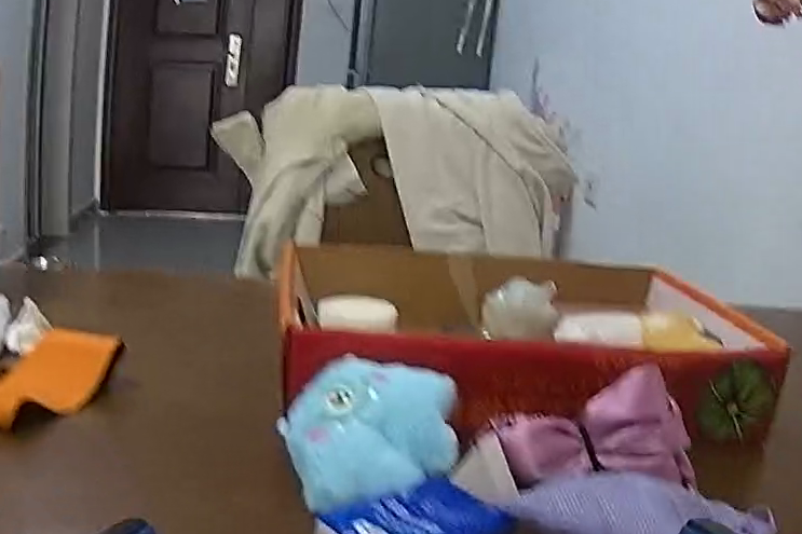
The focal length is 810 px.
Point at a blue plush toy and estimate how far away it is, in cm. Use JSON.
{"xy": [366, 434], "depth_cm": 39.2}
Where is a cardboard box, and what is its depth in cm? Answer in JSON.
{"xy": [725, 389], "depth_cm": 49.1}
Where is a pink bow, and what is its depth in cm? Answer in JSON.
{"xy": [629, 428], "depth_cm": 40.5}
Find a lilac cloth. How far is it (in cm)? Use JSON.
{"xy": [624, 521], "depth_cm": 32.4}
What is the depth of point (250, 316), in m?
0.68
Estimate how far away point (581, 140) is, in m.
2.22
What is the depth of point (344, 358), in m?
0.45
